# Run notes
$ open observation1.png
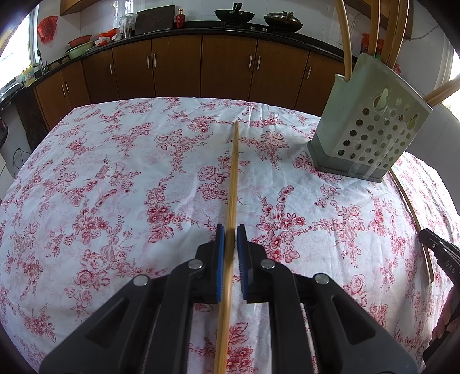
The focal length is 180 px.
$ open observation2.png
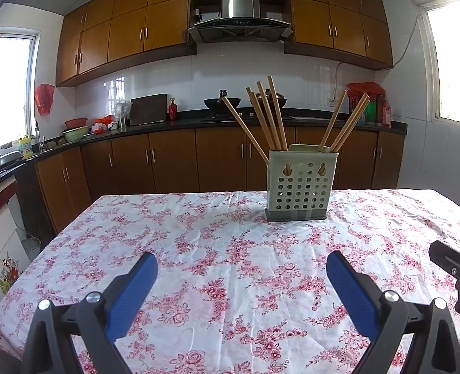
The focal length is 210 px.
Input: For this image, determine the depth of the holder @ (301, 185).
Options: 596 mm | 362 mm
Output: 362 mm
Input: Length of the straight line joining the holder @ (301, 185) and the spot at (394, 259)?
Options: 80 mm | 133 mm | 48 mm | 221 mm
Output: 221 mm
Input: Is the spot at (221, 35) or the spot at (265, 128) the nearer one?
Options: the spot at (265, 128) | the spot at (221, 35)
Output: the spot at (265, 128)
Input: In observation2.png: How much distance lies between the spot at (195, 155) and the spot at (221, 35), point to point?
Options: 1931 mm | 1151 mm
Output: 1151 mm
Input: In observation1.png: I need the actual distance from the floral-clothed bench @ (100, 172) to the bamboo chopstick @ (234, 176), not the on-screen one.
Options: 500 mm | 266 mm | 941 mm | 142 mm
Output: 142 mm
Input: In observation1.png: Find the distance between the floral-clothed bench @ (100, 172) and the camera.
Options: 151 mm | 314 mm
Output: 151 mm
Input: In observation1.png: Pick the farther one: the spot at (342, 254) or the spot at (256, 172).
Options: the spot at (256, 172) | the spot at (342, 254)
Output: the spot at (256, 172)
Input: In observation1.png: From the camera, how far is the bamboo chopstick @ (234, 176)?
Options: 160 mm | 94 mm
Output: 160 mm
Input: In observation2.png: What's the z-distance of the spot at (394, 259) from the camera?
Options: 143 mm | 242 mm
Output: 242 mm
